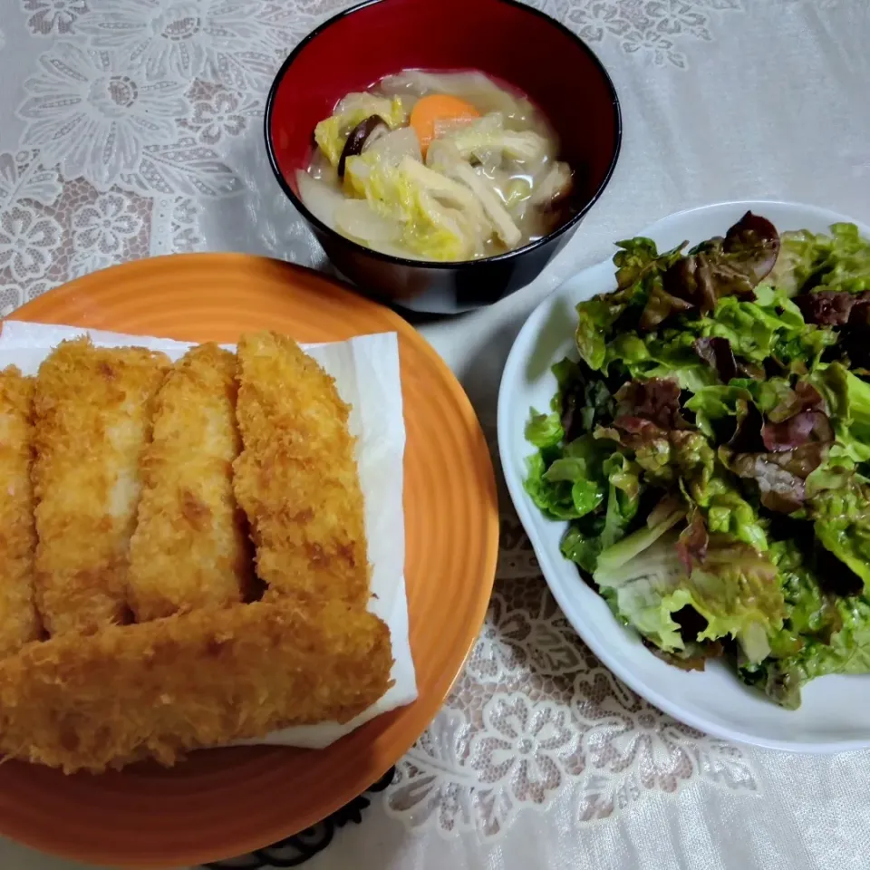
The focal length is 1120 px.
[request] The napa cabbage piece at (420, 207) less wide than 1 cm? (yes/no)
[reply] No
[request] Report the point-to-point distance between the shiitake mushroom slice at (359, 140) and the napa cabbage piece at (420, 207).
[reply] A straight line from the shiitake mushroom slice at (359, 140) to the napa cabbage piece at (420, 207) would be 3.5 cm long.
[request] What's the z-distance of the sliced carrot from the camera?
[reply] The camera is separated from the sliced carrot by 40.5 cm.
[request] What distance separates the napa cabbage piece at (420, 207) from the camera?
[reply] The range from the camera to the napa cabbage piece at (420, 207) is 37.6 cm.
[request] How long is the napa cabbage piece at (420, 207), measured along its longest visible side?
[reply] The length of the napa cabbage piece at (420, 207) is about 5.3 cm.
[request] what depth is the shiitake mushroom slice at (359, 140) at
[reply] The distance from the camera to the shiitake mushroom slice at (359, 140) is 38.7 cm.
